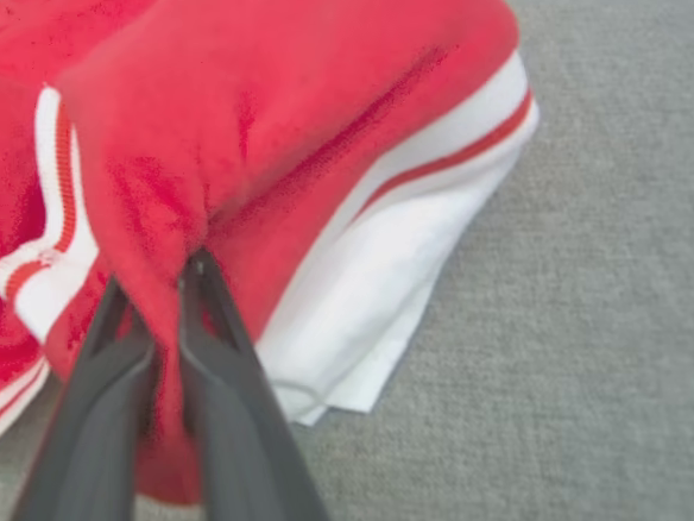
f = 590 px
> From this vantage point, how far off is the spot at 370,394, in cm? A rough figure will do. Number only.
14
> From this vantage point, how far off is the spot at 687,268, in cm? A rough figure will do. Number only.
16
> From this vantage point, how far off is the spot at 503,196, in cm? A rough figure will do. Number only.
17
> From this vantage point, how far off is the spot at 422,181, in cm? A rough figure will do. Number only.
14
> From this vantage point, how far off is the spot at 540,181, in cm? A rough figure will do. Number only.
17
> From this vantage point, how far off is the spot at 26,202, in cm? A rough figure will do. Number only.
15
